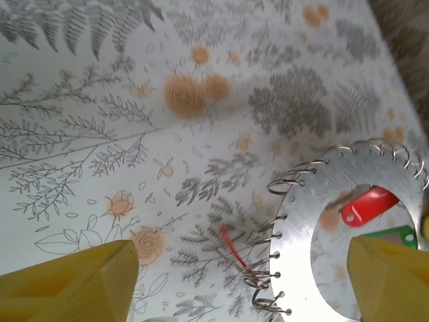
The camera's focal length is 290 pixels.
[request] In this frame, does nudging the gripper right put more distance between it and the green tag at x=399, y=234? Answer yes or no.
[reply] no
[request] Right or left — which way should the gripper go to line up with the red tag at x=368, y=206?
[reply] right
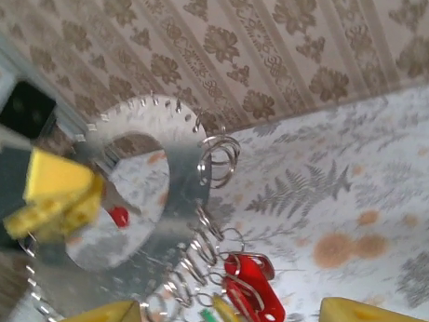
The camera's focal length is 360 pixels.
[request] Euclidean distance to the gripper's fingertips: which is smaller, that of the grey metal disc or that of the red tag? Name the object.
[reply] the grey metal disc
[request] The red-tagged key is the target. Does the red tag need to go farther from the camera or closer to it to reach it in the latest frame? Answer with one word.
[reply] closer
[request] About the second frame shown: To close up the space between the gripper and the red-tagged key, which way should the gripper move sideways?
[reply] right
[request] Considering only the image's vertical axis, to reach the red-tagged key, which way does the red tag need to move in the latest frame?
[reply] down
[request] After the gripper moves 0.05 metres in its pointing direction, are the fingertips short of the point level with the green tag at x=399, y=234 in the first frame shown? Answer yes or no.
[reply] yes
